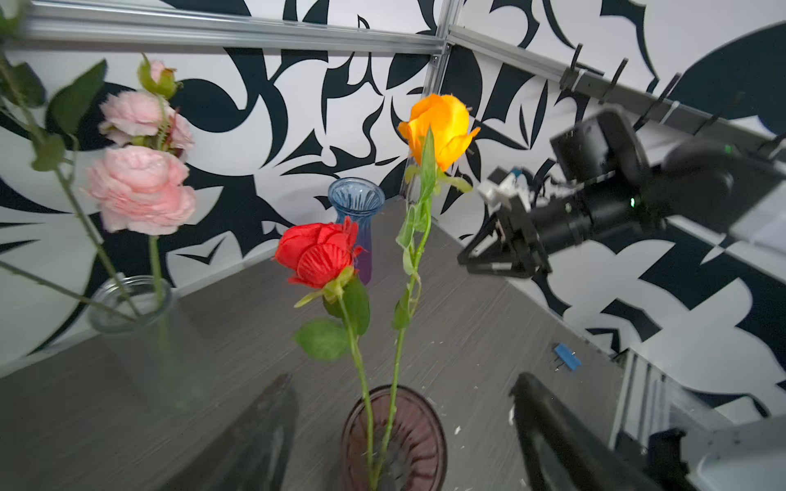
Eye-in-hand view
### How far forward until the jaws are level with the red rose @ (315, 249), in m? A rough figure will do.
Roughly 0.16 m.

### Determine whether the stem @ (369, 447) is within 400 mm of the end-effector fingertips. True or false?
True.

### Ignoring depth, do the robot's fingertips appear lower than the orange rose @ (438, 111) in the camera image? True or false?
True.

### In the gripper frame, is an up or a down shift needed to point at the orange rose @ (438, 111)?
Up.

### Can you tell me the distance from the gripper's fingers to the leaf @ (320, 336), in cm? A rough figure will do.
Roughly 21 cm.

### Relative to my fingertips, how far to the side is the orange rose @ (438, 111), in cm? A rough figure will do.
4 cm to the right.

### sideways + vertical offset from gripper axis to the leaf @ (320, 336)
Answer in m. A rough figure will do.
0.08 m to the left and 0.13 m down.

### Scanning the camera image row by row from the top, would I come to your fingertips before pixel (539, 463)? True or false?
True.

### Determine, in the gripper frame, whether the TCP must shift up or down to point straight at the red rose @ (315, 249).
Down.

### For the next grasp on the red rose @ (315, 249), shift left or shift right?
Left.

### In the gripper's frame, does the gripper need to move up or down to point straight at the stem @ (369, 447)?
Down.

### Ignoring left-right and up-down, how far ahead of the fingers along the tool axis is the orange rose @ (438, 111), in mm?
Roughly 212 mm.

